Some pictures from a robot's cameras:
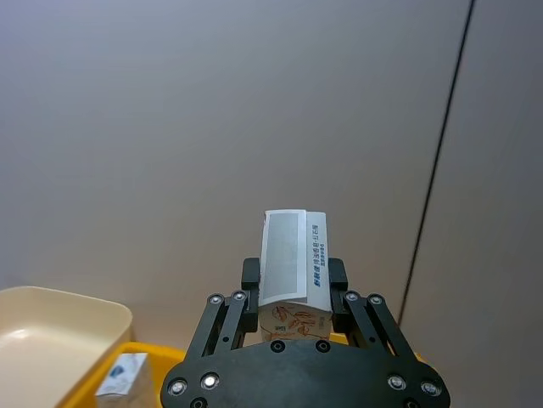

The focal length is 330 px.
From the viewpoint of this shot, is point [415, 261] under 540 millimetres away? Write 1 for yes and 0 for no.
1
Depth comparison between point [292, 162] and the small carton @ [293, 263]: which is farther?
Point [292, 162].
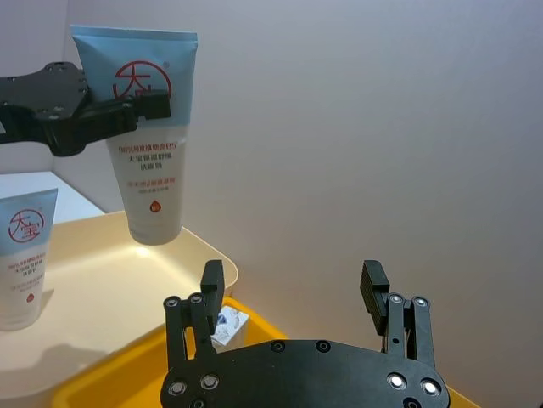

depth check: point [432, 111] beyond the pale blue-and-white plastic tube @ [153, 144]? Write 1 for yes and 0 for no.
1
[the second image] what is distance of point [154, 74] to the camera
218 millimetres.
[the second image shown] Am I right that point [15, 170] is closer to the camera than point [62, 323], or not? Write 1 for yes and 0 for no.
0
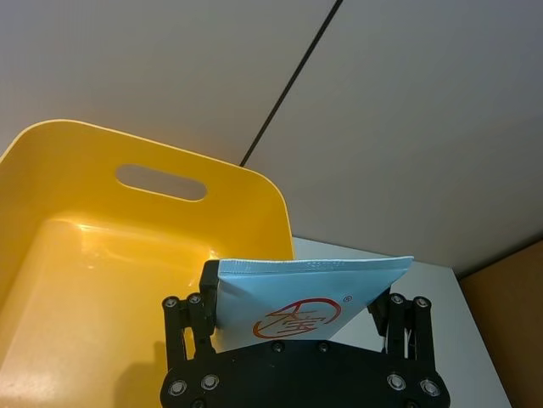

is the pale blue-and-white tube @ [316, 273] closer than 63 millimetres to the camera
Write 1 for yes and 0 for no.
0
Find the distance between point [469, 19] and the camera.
226 millimetres.
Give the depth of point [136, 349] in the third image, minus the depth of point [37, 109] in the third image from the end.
-181 millimetres.
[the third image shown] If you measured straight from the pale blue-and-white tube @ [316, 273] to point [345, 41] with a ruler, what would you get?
181 millimetres.
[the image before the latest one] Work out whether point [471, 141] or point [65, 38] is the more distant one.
Point [65, 38].
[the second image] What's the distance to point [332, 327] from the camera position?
474 millimetres.
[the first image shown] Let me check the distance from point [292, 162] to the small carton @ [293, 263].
273 millimetres.
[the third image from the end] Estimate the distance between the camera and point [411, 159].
390 millimetres.
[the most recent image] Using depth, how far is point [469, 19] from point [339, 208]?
226 millimetres.
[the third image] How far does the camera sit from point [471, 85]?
270 millimetres.
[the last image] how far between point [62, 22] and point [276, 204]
202 millimetres.
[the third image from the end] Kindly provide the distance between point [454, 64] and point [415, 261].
234 millimetres.
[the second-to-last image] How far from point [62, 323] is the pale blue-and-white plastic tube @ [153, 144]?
333 millimetres.
